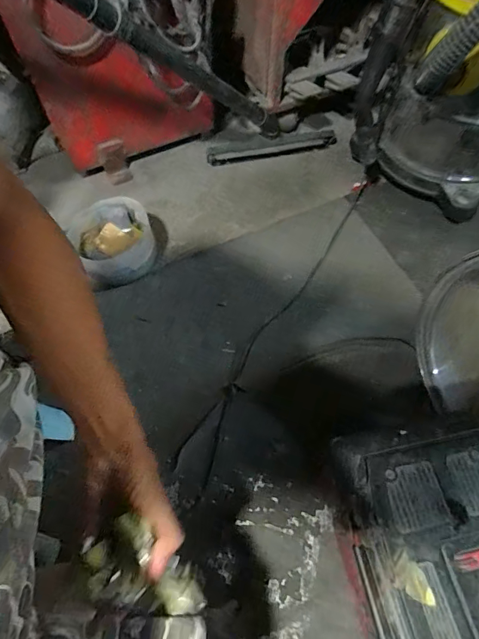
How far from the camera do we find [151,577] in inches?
13.18

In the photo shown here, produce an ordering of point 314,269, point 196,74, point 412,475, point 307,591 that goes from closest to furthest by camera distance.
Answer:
point 412,475, point 307,591, point 196,74, point 314,269

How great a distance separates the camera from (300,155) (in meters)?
0.937

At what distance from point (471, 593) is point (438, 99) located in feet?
2.424

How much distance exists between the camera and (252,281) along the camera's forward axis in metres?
0.774

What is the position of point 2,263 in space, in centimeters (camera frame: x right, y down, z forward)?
(-18.4, -4.4, 30.9)

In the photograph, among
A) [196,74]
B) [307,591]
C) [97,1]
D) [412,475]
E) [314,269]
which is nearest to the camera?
[412,475]

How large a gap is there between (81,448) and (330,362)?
430mm

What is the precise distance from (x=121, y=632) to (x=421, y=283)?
0.722 metres

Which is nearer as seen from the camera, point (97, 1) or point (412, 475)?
point (412, 475)

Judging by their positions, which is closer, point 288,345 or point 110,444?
point 110,444

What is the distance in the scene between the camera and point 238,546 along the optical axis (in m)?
0.567

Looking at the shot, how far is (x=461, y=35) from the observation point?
0.489 meters

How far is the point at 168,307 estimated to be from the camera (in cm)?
74.6

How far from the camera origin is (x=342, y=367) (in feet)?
2.261

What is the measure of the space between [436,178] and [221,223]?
44.5 centimetres

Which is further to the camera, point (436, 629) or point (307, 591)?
point (307, 591)

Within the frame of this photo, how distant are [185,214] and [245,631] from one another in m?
0.738

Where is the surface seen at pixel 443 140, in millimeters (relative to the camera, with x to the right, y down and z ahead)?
(376, -330, 734)

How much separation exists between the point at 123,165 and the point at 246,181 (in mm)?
284

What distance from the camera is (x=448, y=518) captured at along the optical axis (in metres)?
0.399

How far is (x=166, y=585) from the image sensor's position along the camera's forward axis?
0.340m

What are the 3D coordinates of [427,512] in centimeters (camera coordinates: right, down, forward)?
(19.0, 19.5, 40.2)
